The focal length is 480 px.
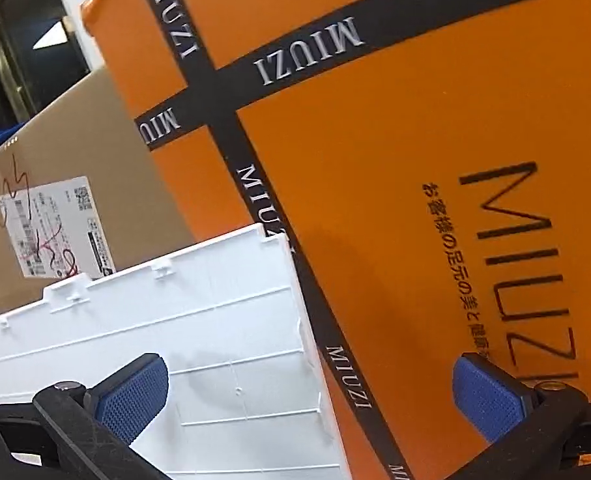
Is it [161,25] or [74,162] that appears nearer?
[161,25]

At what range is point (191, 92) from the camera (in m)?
0.159

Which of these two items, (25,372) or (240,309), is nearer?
(240,309)

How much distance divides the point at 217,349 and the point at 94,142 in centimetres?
19.1

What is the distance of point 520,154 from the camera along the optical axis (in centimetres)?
11.5

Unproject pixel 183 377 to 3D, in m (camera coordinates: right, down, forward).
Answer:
(-0.039, 0.048, 0.162)

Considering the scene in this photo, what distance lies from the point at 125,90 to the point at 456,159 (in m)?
0.125

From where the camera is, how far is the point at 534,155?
0.113 metres

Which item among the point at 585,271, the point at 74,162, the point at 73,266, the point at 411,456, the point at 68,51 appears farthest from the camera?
the point at 68,51

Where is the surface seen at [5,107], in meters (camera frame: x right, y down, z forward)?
(-1.899, -0.869, 2.693)

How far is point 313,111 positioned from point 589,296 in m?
0.098

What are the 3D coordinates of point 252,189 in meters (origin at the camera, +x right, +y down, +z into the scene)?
(-0.015, -0.017, 0.167)

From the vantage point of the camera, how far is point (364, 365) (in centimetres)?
18.4

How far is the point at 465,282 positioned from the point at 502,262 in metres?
0.014

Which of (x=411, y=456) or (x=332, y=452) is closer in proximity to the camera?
(x=332, y=452)

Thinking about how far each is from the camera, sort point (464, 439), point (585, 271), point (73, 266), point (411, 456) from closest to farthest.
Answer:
point (585, 271)
point (464, 439)
point (411, 456)
point (73, 266)

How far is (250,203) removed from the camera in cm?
17.1

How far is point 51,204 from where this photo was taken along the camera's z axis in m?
0.327

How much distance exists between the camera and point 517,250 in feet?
0.420

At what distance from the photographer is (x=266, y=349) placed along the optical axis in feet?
0.485

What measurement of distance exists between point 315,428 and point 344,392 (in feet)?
0.199

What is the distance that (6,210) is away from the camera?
0.356 m

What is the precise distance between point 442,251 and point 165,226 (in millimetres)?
190
